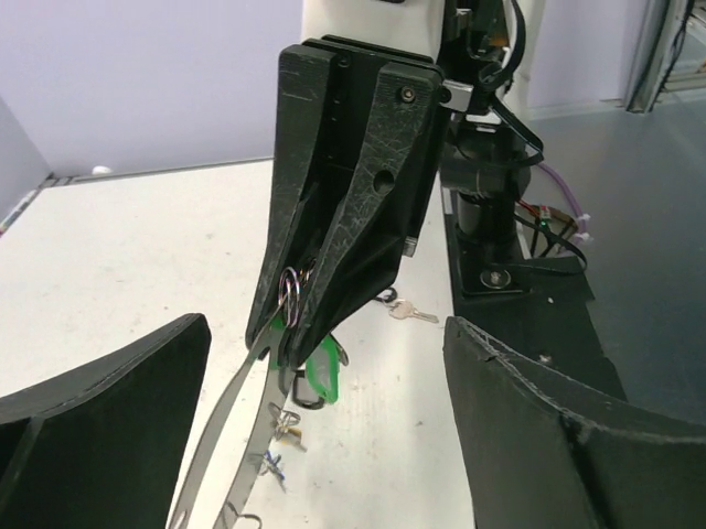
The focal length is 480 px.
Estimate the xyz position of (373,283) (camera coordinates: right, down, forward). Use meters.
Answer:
(0.009, 0.009, 0.225)

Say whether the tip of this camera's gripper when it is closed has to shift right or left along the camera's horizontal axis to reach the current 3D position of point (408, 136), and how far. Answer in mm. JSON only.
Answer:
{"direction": "right", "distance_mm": 30}

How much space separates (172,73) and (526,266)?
24.82 inches

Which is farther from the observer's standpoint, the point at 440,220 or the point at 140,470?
the point at 440,220

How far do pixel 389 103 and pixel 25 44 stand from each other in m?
0.843

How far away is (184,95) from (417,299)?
0.554 meters

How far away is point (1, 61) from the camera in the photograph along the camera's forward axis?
775 millimetres

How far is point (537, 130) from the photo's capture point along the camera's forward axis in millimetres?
715

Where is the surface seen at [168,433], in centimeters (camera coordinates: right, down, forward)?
(-4.6, 4.2, 11.6)

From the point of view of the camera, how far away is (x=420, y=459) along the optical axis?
391 millimetres

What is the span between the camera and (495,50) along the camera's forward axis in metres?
0.305

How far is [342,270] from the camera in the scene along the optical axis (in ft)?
0.633

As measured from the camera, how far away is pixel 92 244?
696 millimetres

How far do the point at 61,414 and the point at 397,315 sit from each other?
443 millimetres

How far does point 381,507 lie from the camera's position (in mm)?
368

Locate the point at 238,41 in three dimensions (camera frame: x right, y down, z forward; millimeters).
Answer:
(-176, -344, 732)

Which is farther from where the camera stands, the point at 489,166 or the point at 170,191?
the point at 170,191

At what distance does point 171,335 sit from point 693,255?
0.554 metres

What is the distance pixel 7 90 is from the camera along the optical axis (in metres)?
0.809

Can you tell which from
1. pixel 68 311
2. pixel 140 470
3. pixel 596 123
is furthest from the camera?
pixel 596 123

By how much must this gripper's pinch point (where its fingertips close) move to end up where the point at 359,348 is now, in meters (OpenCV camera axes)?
(0.015, 0.066, 0.333)

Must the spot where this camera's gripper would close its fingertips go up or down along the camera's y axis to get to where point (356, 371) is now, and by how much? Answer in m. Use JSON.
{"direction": "down", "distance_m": 0.085}

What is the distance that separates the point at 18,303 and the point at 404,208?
63.2 cm

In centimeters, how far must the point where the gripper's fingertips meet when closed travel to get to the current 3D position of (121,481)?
7.2

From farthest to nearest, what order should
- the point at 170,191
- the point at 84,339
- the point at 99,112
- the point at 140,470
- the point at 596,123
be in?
the point at 99,112, the point at 170,191, the point at 596,123, the point at 84,339, the point at 140,470

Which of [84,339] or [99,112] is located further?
[99,112]

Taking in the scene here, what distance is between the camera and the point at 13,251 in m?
0.719
